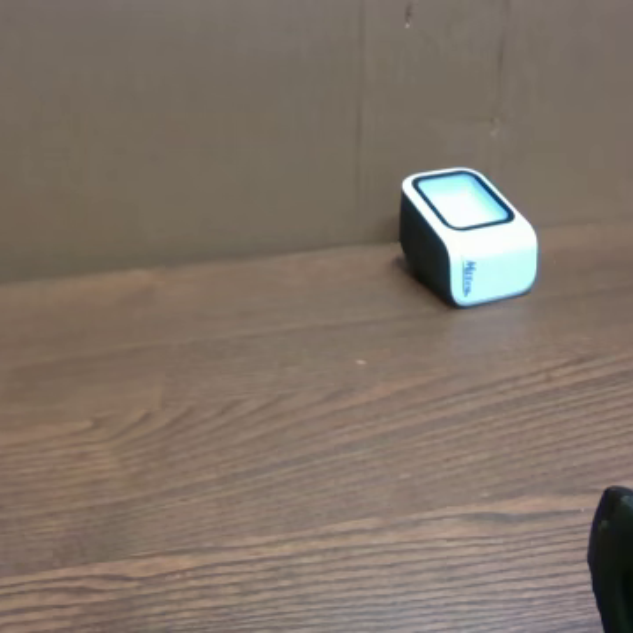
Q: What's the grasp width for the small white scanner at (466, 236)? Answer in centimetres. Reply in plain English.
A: The estimated width of the small white scanner at (466, 236) is 11.2 centimetres.
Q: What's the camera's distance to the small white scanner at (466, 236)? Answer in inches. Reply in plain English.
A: The z-distance from the camera to the small white scanner at (466, 236) is 19.2 inches.
